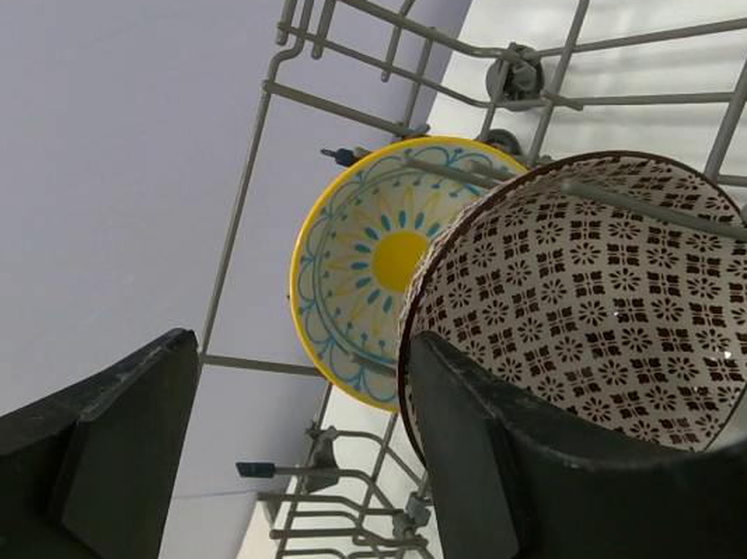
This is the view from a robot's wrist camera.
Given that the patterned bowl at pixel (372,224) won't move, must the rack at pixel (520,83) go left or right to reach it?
left
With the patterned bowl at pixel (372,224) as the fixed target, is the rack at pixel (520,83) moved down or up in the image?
down
